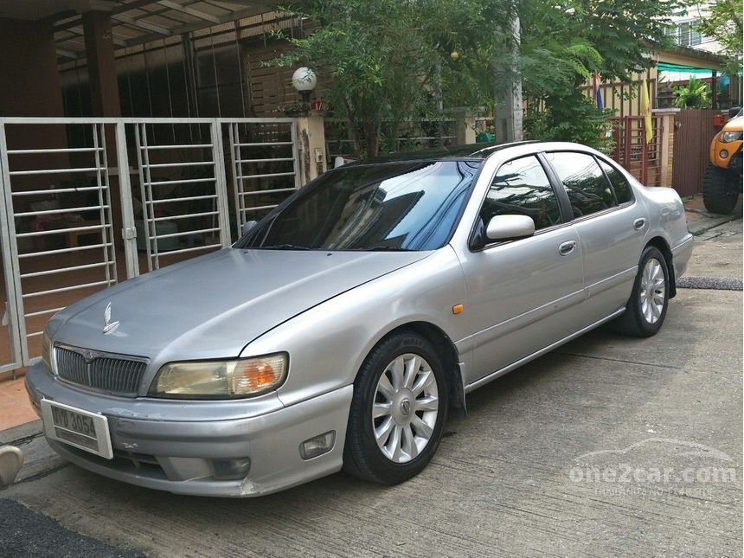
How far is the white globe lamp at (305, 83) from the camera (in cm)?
749.2
